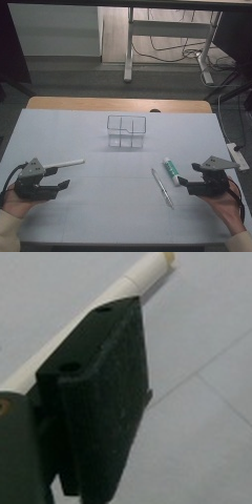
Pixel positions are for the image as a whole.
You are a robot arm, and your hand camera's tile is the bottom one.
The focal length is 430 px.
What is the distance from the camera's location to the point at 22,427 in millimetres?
79

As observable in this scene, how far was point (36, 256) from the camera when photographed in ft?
0.746

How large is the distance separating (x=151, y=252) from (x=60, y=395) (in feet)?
0.454

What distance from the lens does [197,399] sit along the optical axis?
173 millimetres

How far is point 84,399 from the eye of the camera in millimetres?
82

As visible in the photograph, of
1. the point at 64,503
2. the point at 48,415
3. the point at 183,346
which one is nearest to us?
the point at 48,415

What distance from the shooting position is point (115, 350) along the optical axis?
3.72 inches

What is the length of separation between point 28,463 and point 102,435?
0.059 feet

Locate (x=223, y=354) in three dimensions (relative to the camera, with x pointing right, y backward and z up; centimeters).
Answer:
(4.2, -18.2, 1.0)

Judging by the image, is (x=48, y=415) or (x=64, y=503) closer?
(x=48, y=415)

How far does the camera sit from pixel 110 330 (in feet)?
0.318

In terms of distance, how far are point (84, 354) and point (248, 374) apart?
0.343ft

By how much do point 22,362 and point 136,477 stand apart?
0.232ft

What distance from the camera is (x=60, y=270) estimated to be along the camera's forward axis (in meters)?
0.220

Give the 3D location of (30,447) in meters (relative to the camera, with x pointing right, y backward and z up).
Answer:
(-0.014, -0.075, -0.011)

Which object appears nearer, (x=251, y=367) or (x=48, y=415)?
(x=48, y=415)

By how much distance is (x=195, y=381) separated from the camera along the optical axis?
177mm

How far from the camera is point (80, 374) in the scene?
0.270 feet

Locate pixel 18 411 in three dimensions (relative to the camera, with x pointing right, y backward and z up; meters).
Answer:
(-0.018, -0.084, -0.006)

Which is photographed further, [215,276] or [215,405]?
[215,276]

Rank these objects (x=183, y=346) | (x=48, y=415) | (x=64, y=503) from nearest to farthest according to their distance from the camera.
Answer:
(x=48, y=415) < (x=64, y=503) < (x=183, y=346)

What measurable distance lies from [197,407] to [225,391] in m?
0.013

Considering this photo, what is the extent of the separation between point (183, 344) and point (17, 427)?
11.8 centimetres
